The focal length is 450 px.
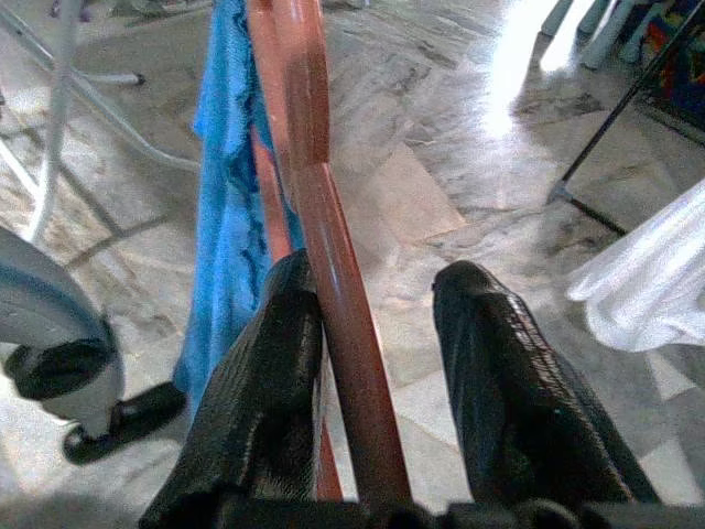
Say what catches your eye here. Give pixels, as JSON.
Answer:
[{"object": "hanger", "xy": [321, 220]}]

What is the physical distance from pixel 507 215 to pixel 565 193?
18.4 cm

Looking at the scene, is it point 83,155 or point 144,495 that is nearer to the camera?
point 144,495

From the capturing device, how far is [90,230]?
3.017ft

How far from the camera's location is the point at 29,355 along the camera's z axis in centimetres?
40.1

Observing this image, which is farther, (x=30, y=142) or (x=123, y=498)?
(x=30, y=142)

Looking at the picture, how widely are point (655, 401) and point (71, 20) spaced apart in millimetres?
1229

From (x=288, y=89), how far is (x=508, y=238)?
3.551 ft

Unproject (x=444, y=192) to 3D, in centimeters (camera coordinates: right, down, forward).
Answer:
(23.8, -17.8, 115.1)

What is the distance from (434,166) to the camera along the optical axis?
3.949ft

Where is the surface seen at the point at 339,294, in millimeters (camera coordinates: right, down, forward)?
(-2, 6, 79)

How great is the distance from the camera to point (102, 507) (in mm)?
656

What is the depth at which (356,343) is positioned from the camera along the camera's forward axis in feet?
0.253

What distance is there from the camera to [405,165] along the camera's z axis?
118.7 centimetres

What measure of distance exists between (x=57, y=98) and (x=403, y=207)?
0.720 metres

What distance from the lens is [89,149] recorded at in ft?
3.444

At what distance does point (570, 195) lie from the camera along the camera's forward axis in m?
1.178

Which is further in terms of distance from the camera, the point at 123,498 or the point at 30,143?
the point at 30,143
